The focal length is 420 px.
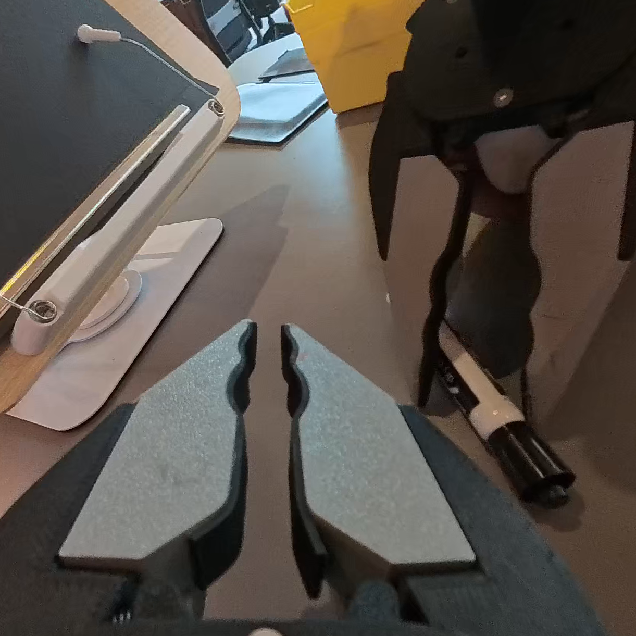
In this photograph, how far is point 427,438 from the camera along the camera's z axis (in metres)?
0.087

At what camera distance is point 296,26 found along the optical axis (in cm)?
39.3

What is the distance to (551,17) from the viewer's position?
15.1cm

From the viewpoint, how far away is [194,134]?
0.907ft

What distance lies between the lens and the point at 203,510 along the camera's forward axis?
0.066 metres

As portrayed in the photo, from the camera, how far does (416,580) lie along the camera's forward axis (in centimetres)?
6.0

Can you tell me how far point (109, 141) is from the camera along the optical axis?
25.5cm

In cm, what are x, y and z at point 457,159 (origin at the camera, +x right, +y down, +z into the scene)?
(5.3, -6.1, 18.4)

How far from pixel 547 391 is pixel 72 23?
13.35 inches

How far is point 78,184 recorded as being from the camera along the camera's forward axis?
23.1 centimetres

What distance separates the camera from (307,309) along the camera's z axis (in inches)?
10.37

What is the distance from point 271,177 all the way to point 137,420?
36.4 cm

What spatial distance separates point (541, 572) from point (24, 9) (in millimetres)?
362

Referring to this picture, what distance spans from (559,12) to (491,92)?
0.025m

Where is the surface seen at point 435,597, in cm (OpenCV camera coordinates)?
(1.6, 4.0, 5.8)

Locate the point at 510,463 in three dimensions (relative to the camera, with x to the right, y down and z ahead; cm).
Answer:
(6.6, 5.2, 14.9)

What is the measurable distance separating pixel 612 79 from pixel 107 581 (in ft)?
0.601
